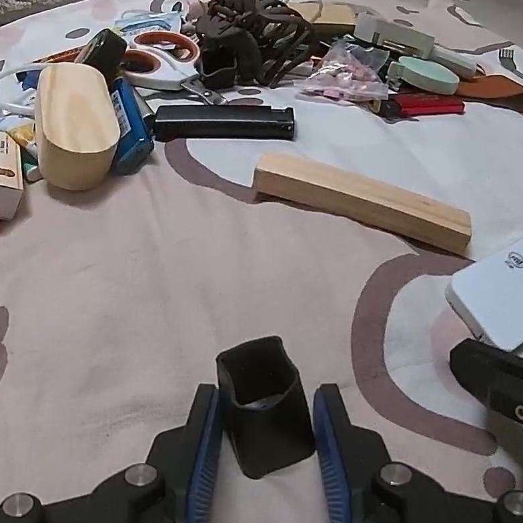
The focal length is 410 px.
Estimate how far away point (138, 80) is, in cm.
22.5
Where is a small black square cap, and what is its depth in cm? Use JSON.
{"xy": [264, 410], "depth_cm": 10.3}
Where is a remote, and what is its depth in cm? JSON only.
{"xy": [518, 293], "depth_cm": 14.8}
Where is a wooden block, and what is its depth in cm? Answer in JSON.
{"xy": [362, 201], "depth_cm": 16.2}
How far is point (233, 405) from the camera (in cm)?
10.3
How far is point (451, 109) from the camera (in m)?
0.250
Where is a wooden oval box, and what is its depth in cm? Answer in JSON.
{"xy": [75, 126], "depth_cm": 16.7}
